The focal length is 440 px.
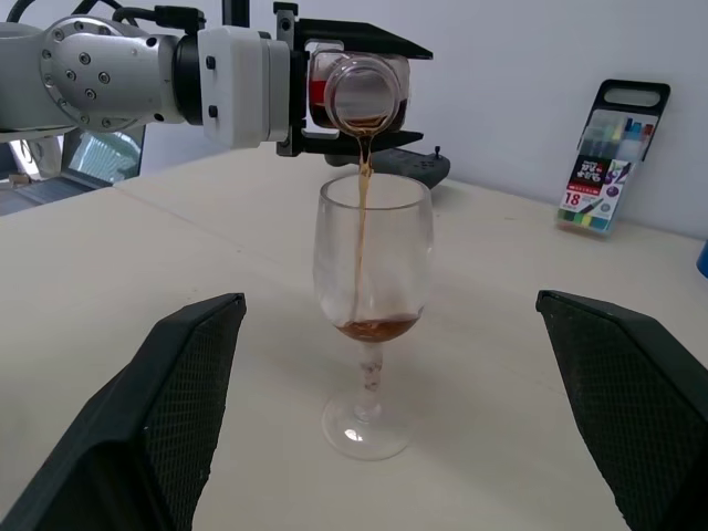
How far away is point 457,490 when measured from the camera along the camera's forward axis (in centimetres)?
27.8

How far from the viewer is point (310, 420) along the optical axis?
12.74 inches

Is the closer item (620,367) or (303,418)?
(620,367)

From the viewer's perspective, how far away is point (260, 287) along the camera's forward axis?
47.9 cm

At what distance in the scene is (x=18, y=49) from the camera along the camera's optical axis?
232 mm

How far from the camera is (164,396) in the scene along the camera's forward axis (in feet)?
0.21

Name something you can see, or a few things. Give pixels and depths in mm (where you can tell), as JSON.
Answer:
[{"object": "bottle", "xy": [361, 96], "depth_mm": 227}, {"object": "wine glass", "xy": [372, 301]}, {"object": "drink", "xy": [361, 226], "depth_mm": 220}]

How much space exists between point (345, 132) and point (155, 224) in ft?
1.54

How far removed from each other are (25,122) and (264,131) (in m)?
0.14

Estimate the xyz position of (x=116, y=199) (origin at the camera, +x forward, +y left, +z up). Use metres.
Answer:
(0.694, 0.374, 0.103)

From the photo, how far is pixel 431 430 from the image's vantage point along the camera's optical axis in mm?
317

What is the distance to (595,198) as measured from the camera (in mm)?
582

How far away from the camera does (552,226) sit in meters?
0.63

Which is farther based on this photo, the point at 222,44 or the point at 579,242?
the point at 579,242

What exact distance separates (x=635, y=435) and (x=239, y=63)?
211 millimetres

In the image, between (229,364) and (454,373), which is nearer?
(229,364)

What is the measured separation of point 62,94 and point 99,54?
0.107 ft

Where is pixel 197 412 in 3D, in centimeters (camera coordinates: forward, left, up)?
(7.2, 2.5, -2.5)
